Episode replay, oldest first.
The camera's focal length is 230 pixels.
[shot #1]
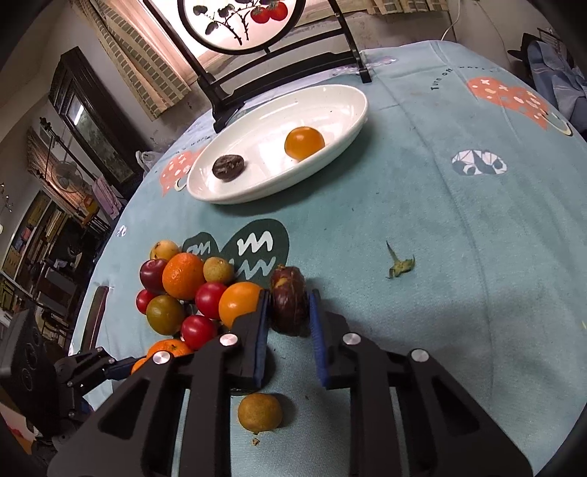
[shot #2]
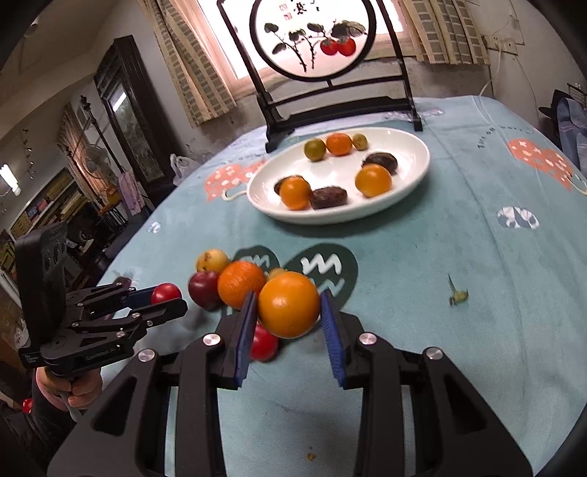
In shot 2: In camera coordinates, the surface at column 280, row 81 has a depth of 97.5cm.
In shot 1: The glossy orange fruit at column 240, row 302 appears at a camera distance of 13.8cm.
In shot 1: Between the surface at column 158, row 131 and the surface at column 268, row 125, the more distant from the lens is the surface at column 158, row 131.
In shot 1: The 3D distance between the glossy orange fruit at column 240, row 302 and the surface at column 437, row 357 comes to 12.3cm.
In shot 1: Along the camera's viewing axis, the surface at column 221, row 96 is 46.4cm out.
